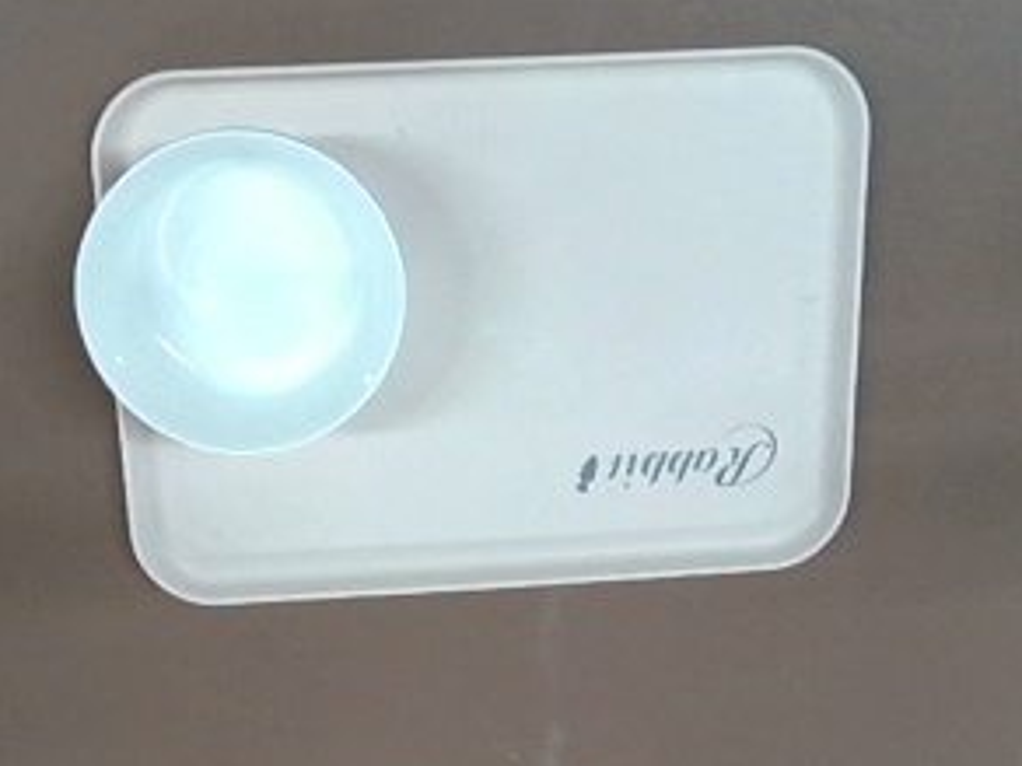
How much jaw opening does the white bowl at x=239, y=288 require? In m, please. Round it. about 0.12 meters
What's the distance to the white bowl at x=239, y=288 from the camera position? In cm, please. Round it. about 53 centimeters
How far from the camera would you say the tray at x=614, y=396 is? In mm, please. about 570 millimeters
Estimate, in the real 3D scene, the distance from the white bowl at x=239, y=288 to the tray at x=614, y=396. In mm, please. about 163 millimeters
